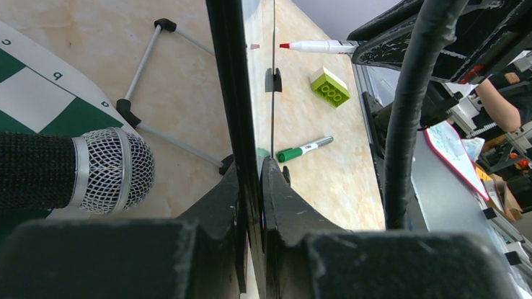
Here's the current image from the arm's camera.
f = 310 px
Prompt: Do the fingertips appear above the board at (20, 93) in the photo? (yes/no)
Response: No

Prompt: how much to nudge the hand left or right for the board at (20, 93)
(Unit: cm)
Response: Left: 15.0 cm

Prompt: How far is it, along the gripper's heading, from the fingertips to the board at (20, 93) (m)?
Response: Approx. 0.062 m

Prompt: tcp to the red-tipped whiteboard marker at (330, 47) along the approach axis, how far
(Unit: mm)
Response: Approx. 120 mm

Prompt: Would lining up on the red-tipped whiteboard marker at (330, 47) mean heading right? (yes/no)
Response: Yes

